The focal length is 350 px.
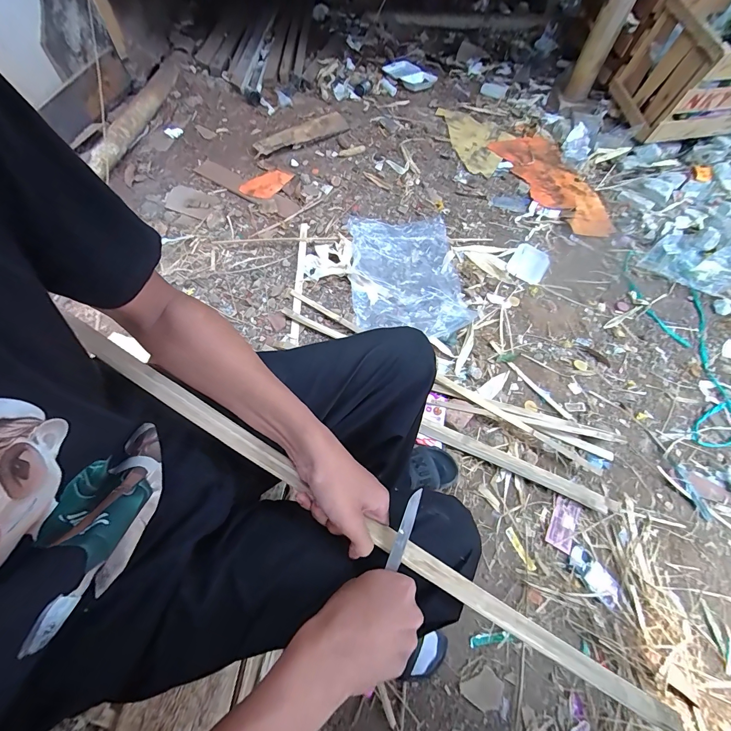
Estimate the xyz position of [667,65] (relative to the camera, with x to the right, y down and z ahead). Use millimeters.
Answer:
(1128, -1118, 1300)

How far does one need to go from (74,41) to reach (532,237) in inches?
72.15

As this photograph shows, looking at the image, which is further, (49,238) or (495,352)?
(495,352)

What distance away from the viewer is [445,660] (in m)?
0.70

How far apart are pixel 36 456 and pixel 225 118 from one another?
183.4 centimetres

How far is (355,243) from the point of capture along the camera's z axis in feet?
3.95

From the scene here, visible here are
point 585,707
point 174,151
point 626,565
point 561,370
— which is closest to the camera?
point 585,707

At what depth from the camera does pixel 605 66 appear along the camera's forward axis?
5.157ft

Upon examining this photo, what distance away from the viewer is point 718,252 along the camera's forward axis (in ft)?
4.00

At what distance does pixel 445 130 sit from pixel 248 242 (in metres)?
1.07

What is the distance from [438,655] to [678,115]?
1.97 meters

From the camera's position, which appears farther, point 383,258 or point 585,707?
point 383,258

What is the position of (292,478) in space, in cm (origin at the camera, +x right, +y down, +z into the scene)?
(-7.4, 11.4, 35.2)

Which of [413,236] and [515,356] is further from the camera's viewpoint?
[413,236]

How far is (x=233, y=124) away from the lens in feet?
5.08

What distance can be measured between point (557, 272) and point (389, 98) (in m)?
1.20

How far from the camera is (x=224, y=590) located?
0.33 meters

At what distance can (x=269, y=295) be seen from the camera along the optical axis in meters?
1.12

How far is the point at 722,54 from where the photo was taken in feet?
3.68

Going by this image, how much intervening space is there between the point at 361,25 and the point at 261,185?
1290mm

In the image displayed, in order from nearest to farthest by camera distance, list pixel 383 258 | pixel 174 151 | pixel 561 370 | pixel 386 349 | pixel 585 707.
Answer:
pixel 386 349
pixel 585 707
pixel 561 370
pixel 383 258
pixel 174 151

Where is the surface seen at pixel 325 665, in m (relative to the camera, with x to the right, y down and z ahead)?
(-0.030, 0.223, 0.260)

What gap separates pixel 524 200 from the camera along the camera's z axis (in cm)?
137.9
